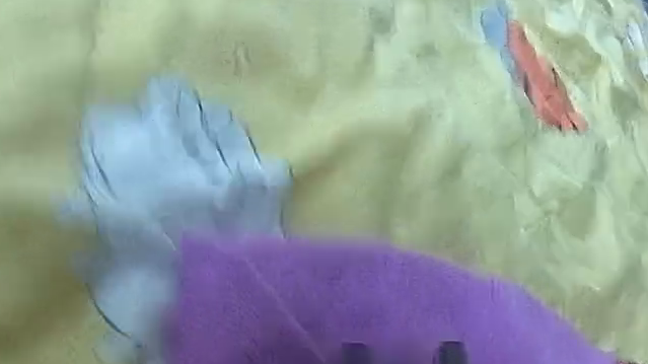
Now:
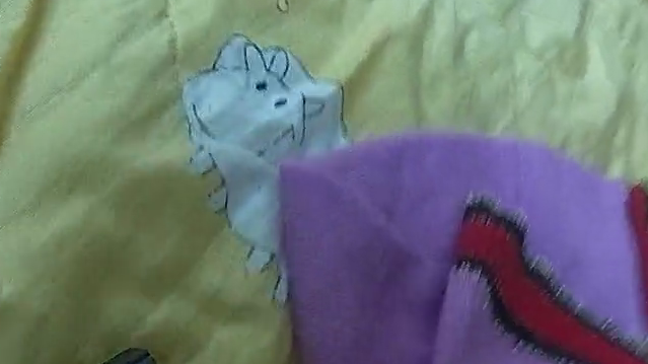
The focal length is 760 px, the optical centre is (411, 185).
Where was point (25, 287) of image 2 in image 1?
out of view
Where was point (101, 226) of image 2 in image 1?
out of view
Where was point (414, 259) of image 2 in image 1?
out of view
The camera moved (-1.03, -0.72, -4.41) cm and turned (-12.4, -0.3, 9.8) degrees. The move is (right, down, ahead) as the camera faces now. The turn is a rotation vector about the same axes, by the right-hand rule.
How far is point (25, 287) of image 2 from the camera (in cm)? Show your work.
Same point in image 1: out of view, so can't triangulate
Depth by eye ≈ 12.5 cm
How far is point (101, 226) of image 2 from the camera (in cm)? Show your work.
Same point in image 1: out of view, so can't triangulate
Depth by eye ≈ 14.3 cm
